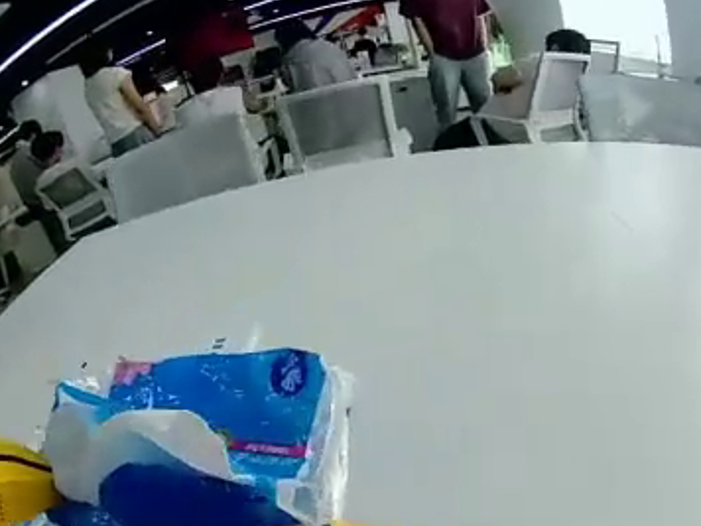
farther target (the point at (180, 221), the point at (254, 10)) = The point at (254, 10).
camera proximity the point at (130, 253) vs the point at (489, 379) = The point at (489, 379).
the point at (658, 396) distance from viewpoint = 24.9 cm.
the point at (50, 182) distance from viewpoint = 232.7 cm.
